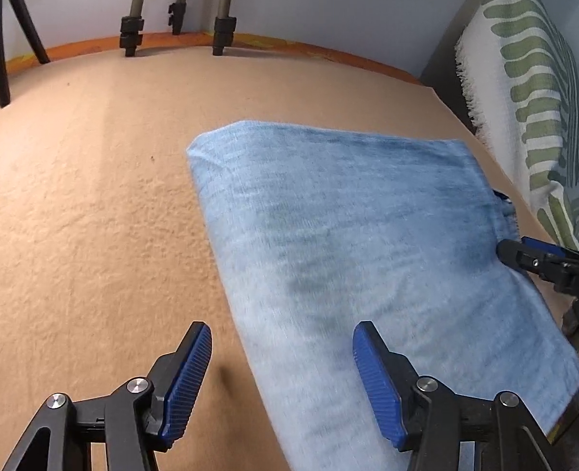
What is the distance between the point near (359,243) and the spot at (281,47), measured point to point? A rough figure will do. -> 36 centimetres
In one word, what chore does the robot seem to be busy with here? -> Folding
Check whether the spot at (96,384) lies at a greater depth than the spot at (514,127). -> No
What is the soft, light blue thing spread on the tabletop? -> It is a piece of blue cloth.
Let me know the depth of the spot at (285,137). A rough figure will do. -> 15 centimetres
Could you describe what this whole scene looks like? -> A piece of light blue fabric lies on a tan, wood-like tabletop. Dark gripper fingers reach in from the bottom and right edges, with more dark mechanical parts along the top. A green and white patterned fabric is visible in the upper right corner.
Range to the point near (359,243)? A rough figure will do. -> 14 centimetres
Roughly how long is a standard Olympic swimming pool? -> 50 meters
